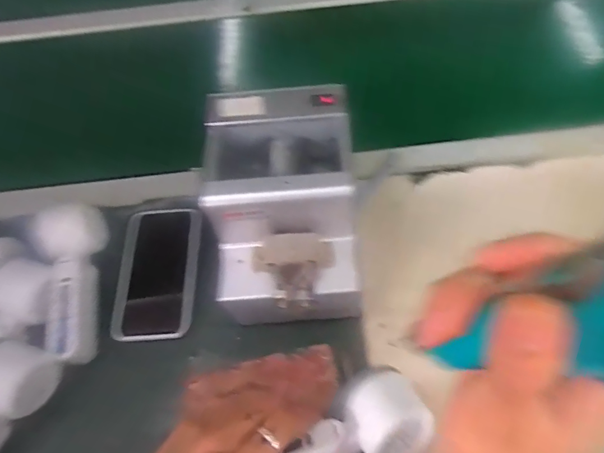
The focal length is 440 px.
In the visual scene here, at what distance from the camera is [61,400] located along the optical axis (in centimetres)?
45.7

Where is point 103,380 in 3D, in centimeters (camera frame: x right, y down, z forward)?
(-20.6, 16.2, 48.0)

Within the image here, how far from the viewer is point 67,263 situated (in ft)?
1.556

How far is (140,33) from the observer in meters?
0.624

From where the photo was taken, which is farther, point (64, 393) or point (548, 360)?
point (64, 393)

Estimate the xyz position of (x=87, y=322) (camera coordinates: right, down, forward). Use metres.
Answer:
(-0.211, 0.095, 0.457)

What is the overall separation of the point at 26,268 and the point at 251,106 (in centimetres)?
27.4

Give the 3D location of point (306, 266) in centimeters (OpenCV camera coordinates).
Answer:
(0.5, 3.4, 38.5)

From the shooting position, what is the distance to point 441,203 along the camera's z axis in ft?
1.680

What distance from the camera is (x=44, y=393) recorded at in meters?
0.430

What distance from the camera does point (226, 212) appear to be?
370 mm

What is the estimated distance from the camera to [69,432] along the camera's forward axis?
477mm

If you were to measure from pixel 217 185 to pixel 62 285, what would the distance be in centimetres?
20.4

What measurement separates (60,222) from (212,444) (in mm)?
301

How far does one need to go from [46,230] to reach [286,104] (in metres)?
0.277

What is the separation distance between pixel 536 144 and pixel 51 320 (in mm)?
574

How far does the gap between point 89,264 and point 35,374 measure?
0.117 m

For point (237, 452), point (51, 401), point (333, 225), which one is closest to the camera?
point (237, 452)

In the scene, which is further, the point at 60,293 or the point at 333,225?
the point at 60,293

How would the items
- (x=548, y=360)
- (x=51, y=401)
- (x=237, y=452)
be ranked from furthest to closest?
(x=51, y=401) → (x=237, y=452) → (x=548, y=360)

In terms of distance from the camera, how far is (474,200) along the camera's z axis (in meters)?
0.513

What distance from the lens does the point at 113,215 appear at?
1.705 feet

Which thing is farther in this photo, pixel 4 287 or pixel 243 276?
pixel 4 287
